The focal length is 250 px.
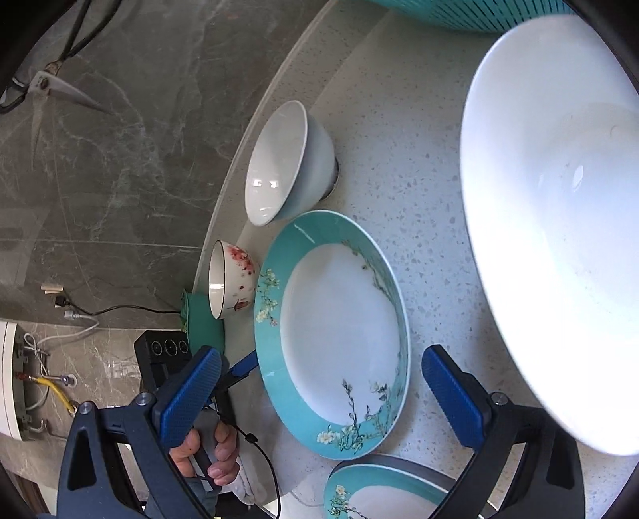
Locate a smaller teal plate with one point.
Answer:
(380, 495)

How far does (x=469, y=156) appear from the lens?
0.067m

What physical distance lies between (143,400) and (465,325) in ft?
0.563

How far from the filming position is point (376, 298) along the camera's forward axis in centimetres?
18.5

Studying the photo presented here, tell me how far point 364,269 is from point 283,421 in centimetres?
17.2

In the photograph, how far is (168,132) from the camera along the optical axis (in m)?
0.252

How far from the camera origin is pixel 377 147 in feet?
0.657

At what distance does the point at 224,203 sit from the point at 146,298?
0.400 m

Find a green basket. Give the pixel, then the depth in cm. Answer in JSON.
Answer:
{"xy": [204, 323], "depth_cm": 50.1}

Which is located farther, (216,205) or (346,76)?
(216,205)

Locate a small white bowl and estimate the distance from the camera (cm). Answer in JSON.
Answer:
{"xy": [283, 163], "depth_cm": 26.6}

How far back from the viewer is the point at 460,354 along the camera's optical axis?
135mm

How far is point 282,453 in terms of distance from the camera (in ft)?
1.025

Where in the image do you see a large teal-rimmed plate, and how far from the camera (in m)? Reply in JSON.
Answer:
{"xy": [336, 339], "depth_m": 0.220}

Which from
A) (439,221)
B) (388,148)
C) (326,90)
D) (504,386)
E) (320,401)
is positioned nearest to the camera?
(504,386)

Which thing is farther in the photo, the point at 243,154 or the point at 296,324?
the point at 243,154

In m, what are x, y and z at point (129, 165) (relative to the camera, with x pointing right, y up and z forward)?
(-0.293, 0.169, 0.262)

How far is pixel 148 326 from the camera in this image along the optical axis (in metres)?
0.679

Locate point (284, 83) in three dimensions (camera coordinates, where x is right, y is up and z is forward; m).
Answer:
(-0.048, 0.251, 0.244)

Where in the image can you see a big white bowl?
[559, 222]

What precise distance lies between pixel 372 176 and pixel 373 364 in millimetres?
161

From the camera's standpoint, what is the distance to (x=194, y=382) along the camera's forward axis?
80 millimetres
